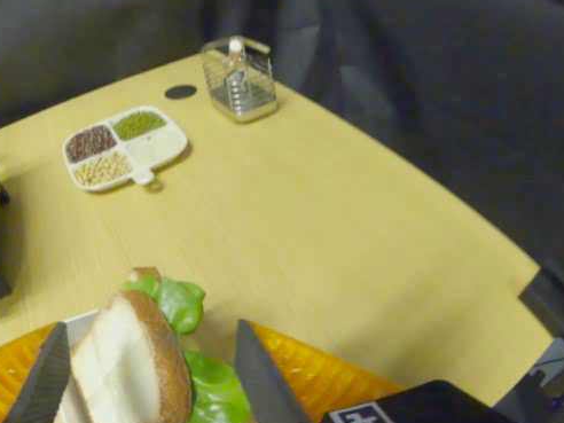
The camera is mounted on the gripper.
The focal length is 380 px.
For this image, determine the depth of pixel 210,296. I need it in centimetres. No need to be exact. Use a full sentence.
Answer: The estimated depth of pixel 210,296 from the camera is 29cm.
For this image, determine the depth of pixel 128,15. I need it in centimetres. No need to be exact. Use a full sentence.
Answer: The estimated depth of pixel 128,15 from the camera is 56cm.
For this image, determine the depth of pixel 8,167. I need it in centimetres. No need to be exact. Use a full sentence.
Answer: The estimated depth of pixel 8,167 from the camera is 45cm.
